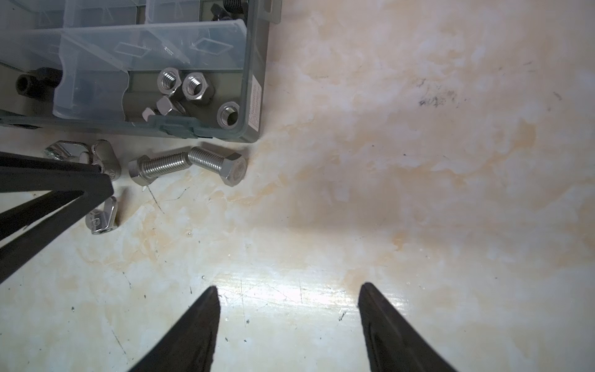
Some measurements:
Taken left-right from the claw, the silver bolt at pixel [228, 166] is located 2.1 inches to the left.
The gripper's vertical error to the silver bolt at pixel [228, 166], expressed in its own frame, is 0.9 inches up.
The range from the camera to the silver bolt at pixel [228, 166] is 6.6 inches.
